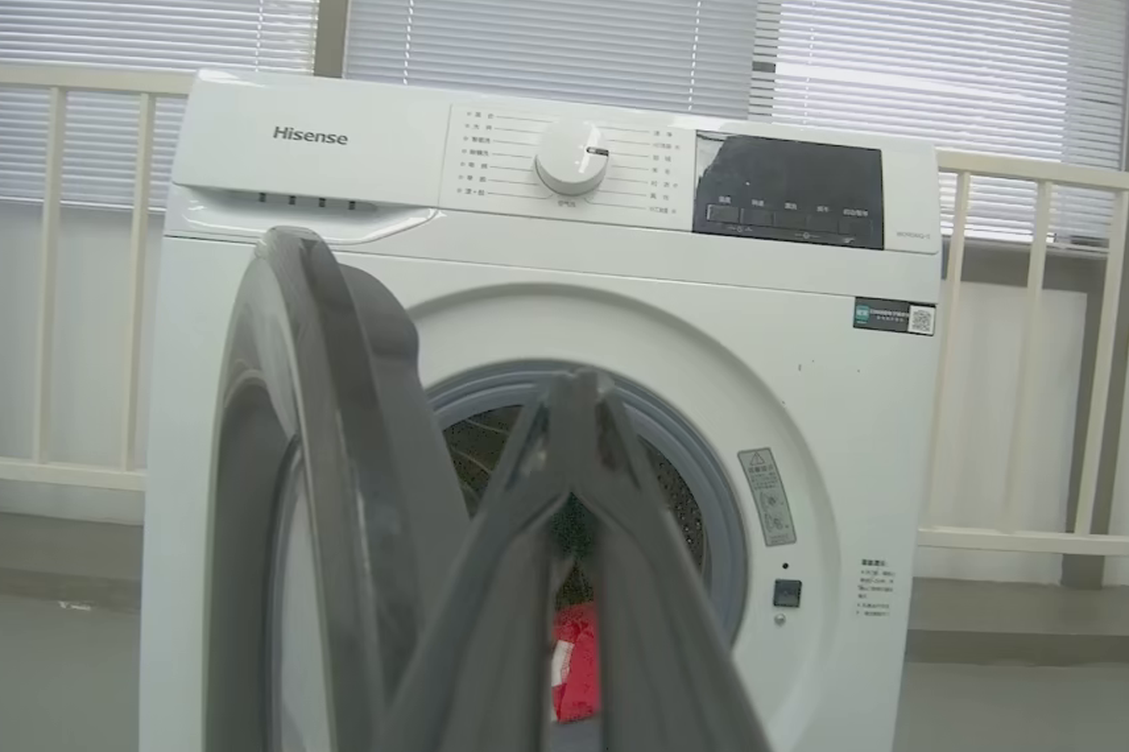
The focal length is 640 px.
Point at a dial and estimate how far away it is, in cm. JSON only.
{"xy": [573, 157], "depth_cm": 45.7}
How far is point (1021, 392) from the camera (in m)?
1.324
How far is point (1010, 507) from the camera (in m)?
1.332
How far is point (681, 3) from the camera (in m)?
1.365
